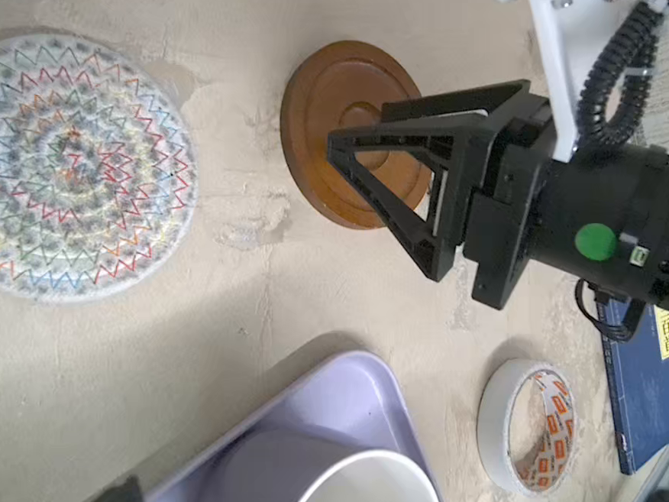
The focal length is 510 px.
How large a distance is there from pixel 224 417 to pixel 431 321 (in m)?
0.147

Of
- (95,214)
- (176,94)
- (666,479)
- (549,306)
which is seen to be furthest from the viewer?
(666,479)

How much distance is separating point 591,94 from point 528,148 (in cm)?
3.1

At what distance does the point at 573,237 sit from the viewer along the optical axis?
7.58 inches

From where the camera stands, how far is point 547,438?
0.402 m

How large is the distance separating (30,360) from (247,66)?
0.543ft

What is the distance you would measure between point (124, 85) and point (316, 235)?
0.120 metres

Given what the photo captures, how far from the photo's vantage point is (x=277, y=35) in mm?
294

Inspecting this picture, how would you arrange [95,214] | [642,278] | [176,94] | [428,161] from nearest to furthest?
[642,278]
[428,161]
[95,214]
[176,94]

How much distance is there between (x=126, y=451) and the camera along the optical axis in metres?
0.245

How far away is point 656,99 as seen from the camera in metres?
0.536

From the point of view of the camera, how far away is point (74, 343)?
9.31 inches

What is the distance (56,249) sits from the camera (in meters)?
0.229

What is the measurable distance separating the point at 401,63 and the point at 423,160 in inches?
6.03

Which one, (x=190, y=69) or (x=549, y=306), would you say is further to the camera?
(x=549, y=306)

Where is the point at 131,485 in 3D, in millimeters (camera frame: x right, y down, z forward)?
(-35, 39, 98)

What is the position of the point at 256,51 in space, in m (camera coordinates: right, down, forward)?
(-0.042, -0.104, 0.287)

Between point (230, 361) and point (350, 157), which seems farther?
point (230, 361)

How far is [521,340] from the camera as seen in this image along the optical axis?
0.399 m

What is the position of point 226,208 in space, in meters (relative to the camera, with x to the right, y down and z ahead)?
(-0.054, -0.021, 0.274)

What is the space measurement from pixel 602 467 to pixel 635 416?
0.196 feet

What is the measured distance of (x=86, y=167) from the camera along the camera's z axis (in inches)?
9.29

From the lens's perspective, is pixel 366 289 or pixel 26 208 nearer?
pixel 26 208
